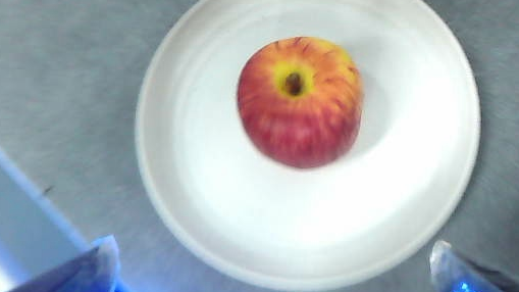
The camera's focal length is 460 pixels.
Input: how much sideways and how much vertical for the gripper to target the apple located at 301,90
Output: Right by 12 mm, up by 25 mm.
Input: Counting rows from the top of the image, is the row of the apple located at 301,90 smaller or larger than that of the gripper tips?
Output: Smaller.
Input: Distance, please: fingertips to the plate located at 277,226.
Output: 148 mm.
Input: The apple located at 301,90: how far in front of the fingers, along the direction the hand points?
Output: 111 mm.
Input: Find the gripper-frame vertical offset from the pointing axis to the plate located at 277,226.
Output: Down by 64 mm.
